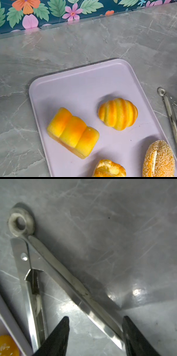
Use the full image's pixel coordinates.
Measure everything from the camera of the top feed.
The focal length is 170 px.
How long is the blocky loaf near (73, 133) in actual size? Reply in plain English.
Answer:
The span of the blocky loaf near (73, 133) along its longest direction is 8.8cm.
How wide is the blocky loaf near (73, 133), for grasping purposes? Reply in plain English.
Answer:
The breadth of the blocky loaf near (73, 133) is about 5.6cm.
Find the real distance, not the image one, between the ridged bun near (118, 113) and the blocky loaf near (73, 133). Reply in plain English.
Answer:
The actual distance between the ridged bun near (118, 113) and the blocky loaf near (73, 133) is close to 11.5cm.
